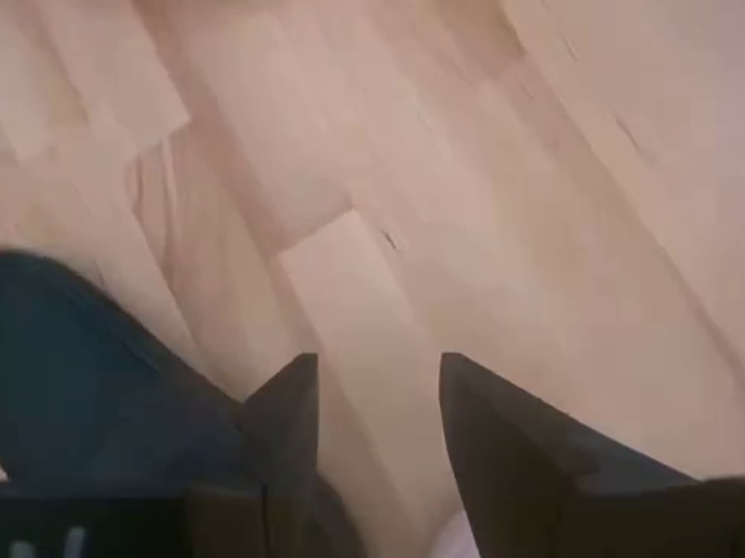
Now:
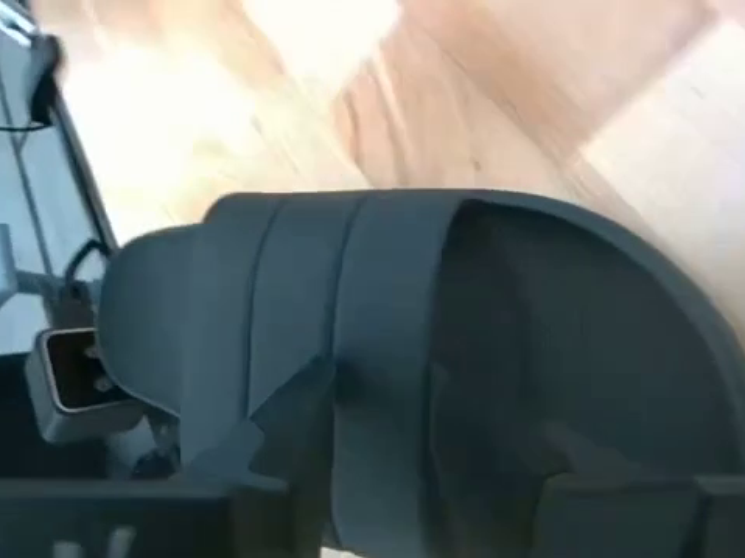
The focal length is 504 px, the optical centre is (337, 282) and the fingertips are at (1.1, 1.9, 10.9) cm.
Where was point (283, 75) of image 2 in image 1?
[87, 125]
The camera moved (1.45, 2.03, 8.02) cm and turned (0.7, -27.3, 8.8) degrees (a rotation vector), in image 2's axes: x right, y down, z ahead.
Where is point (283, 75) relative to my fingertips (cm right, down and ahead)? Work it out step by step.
Same point in image 1: (87, 125)
Lens distortion: small
With the camera's turn undone = (87, 125) rotated by (-0.7, 27.3, -8.8) degrees = (327, 167)
Disparity in y = 167 - 75 = 92 px
Pixels from centre = 167 - 282 = -115 px
Depth = (focal length * move down - pixels from centre * move ahead) / disparity = (504 * 2.03 - (-115) * 8.02) / 92 = (1023.12 - (-922.3)) / 92 = 1945.42 / 92 = 21.1 cm
Right of the camera = (x - centre x) * depth / focal length = (283 - 337) * 21.1 / 504 = -2.3 cm
Down from the camera = (y - centre y) * depth / focal length = (75 - 282) * 21.1 / 504 = -8.7 cm
Offset = (right, down, depth) - fingertips = (-2.3, -8.7, 21.1) - (1.1, 1.9, 10.9) = (-3.4, -10.6, 10.2) cm
Would the fingertips close on that exact spot? no
